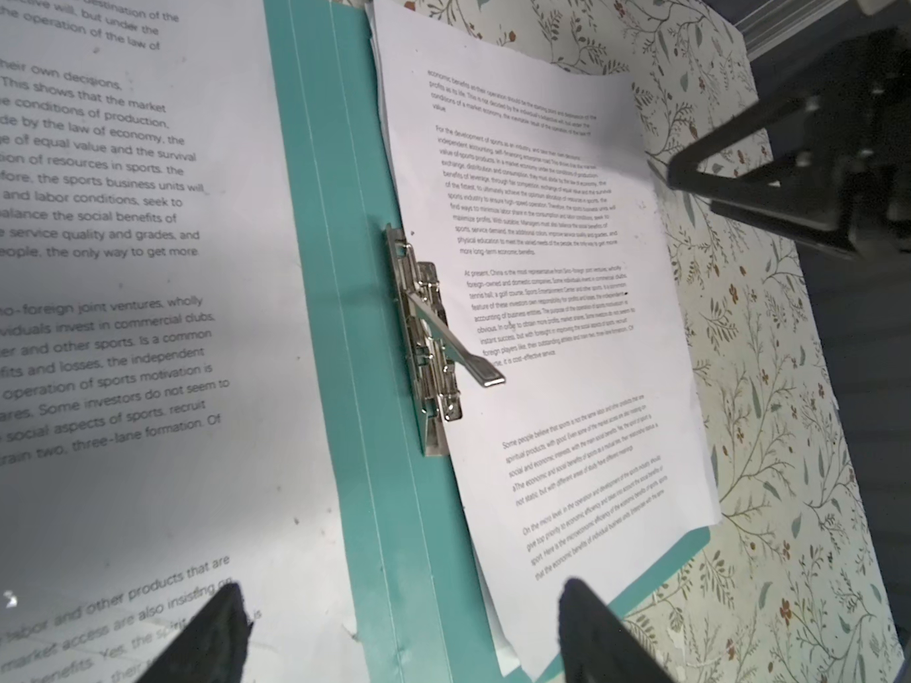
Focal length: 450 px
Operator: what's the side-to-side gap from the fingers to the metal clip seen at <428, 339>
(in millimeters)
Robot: right by 14
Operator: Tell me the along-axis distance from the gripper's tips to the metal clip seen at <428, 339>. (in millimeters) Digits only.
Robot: 119
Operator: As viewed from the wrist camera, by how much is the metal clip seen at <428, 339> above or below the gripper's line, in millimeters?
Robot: up by 3
